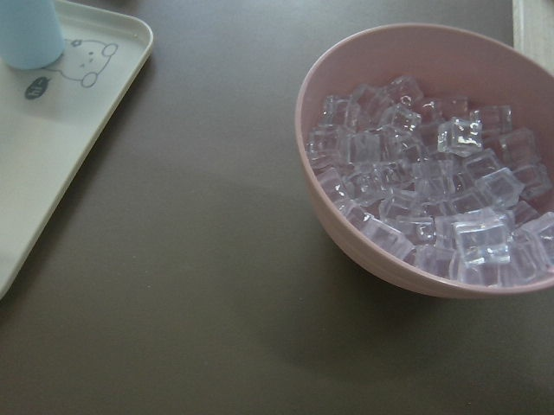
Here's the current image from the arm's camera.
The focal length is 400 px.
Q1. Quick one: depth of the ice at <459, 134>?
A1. That's 293 mm.

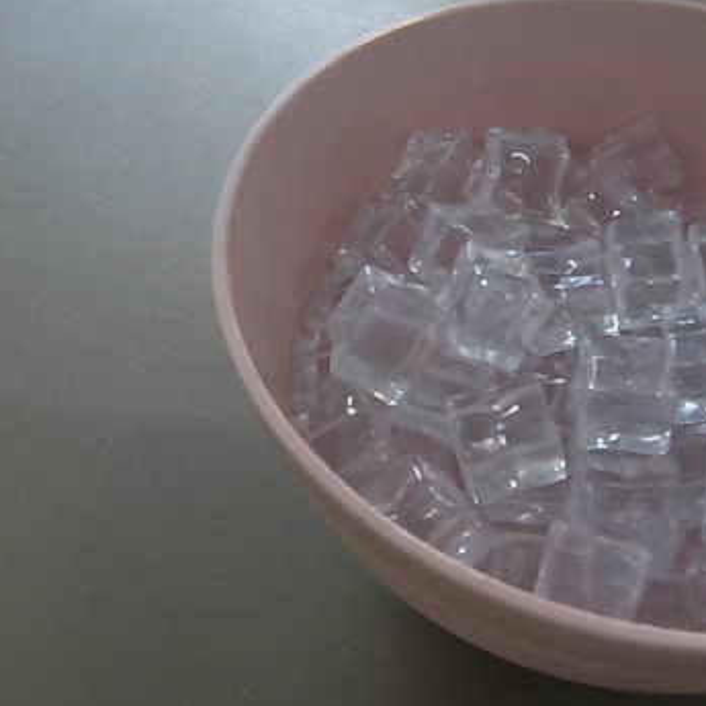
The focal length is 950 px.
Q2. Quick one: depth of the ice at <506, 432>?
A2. That's 231 mm.

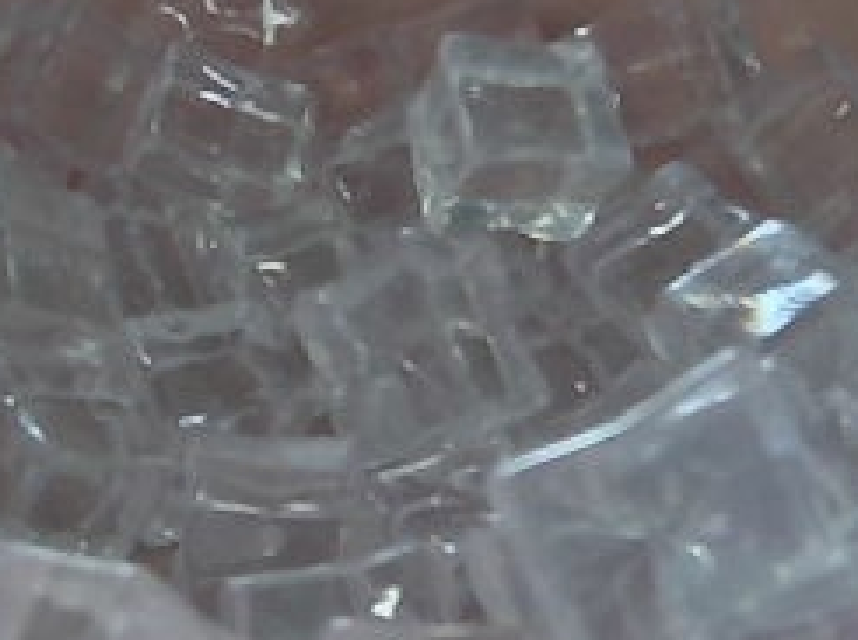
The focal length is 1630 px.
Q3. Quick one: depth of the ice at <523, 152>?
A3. That's 234 mm.

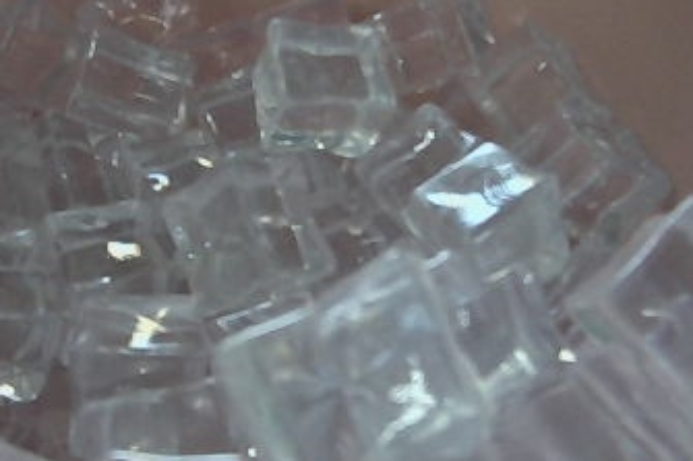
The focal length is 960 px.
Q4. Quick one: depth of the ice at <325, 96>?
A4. That's 209 mm.

